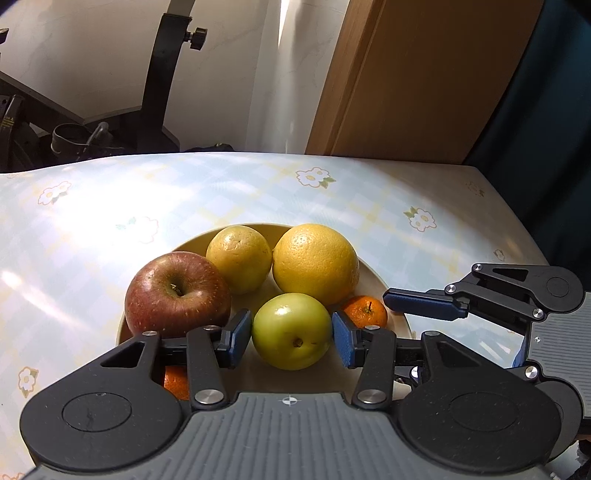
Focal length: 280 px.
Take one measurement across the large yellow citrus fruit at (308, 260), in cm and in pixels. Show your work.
Physical size ≈ 6.0 cm
Edges: (274, 249), (358, 276)
Size in pixels = √((358 - 274)² + (276 - 249)²) = 88 px
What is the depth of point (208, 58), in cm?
67.4
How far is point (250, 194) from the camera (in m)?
0.271
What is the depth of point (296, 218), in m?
0.263
